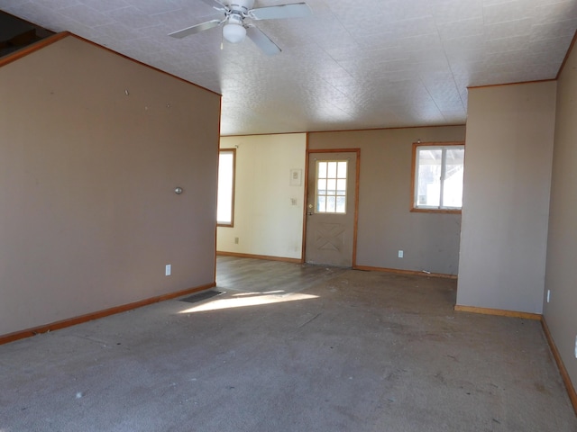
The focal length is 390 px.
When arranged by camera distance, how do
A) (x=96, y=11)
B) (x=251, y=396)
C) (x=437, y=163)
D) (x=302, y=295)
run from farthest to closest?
(x=437, y=163)
(x=302, y=295)
(x=96, y=11)
(x=251, y=396)

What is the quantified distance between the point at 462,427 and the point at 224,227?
6.42 m

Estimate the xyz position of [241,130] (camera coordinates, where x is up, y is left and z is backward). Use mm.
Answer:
(1589, 883, -7348)

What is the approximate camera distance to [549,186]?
3.90 meters

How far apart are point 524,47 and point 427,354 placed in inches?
101

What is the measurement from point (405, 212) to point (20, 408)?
5656mm

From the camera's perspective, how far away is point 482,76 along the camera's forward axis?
3863mm

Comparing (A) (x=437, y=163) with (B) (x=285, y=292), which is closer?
(B) (x=285, y=292)

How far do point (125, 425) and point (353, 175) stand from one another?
5.61 m

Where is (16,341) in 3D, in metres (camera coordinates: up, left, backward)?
(-0.94, 2.04, -2.96)

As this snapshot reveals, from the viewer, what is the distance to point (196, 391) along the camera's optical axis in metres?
2.31

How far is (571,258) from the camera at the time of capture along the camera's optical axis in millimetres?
2611

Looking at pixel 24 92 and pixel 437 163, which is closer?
pixel 24 92

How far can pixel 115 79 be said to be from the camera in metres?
3.67

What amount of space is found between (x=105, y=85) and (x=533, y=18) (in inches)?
136

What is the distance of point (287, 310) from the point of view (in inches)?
160

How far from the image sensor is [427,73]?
12.7 ft

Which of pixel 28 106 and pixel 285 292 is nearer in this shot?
pixel 28 106

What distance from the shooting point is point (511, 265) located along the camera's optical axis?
4.08m

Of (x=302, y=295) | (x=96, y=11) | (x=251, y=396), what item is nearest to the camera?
(x=251, y=396)

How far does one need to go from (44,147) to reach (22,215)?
56 cm

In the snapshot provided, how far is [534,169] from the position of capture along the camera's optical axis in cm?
398

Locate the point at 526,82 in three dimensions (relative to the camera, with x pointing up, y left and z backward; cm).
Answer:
(135, -240, -398)
